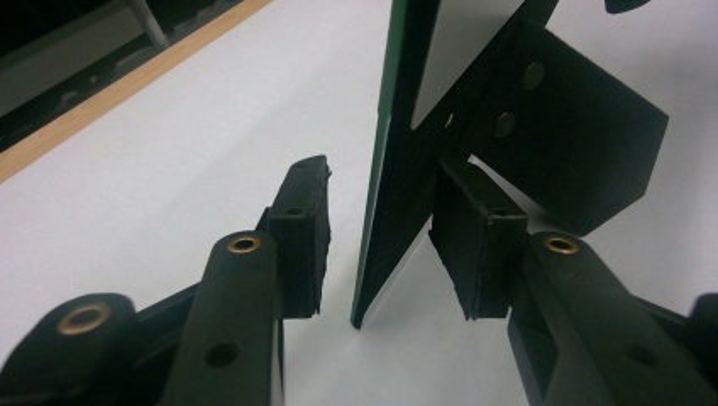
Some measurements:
Prompt: What's the length of the vector from the spot at pixel [644, 208] to the spot at pixel [436, 339]?
A. 13.1cm
B. 25.5cm
C. 49.6cm
Response: A. 13.1cm

Prompt: Work out how far the spot at pixel [331, 76] is from the spot at pixel [591, 229].
A. 23.0cm
B. 10.6cm
Response: A. 23.0cm

Prompt: Please report the distance between the lens and the spot at pixel [334, 361].
A. 3.6cm
B. 16.2cm
C. 34.1cm
D. 7.7cm
Response: B. 16.2cm

